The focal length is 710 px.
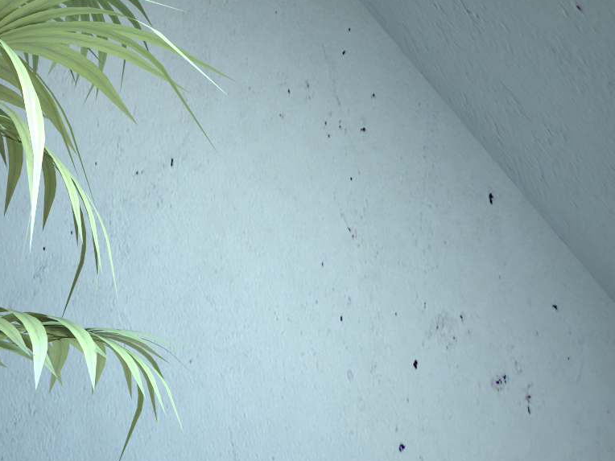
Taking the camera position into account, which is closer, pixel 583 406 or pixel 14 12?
pixel 14 12

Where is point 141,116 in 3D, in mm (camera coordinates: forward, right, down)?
(1419, -335, -230)

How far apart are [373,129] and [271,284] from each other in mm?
378

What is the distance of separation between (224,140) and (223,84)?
0.11m

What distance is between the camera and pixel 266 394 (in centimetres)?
141

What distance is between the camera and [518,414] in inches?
57.6

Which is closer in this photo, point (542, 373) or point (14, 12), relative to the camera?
point (14, 12)

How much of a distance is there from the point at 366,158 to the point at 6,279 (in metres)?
0.76

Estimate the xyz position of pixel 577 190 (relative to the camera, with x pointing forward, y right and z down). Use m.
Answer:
(1.29, 0.48, -0.07)

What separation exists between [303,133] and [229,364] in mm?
487

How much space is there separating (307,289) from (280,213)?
0.53 ft

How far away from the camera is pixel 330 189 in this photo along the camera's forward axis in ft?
4.76

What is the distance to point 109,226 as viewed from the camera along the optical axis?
4.59 ft

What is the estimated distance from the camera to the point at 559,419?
1.47 metres

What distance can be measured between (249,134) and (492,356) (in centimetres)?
66

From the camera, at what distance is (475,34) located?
1197mm

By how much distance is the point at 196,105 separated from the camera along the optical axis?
4.70ft

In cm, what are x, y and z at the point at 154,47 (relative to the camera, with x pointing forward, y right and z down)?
(143, -31, -37)

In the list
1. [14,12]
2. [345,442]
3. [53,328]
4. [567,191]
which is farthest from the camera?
[345,442]

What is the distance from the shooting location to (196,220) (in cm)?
142

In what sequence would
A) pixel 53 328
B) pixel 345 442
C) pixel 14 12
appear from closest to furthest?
pixel 14 12 < pixel 53 328 < pixel 345 442

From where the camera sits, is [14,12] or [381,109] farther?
[381,109]

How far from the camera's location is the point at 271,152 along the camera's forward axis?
144cm
